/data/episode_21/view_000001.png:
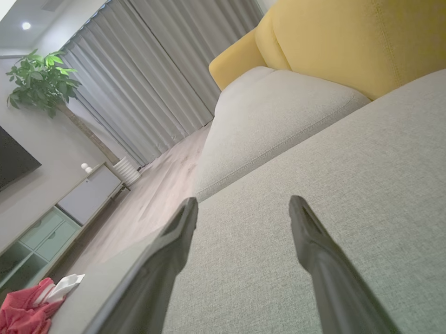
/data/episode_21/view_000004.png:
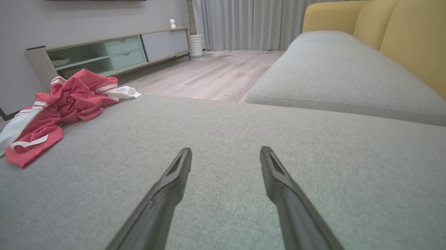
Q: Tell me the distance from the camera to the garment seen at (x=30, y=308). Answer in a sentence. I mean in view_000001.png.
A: It's 0.5 meters away.
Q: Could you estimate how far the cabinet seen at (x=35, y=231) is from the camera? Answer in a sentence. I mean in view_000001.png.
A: That's 2.0 meters.
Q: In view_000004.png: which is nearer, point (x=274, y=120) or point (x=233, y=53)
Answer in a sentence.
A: Point (x=274, y=120) is the nearer one.
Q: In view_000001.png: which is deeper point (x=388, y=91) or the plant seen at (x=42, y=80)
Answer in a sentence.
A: It would be the plant seen at (x=42, y=80).
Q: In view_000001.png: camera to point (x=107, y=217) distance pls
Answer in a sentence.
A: It's roughly 2.8 meters from the lens.
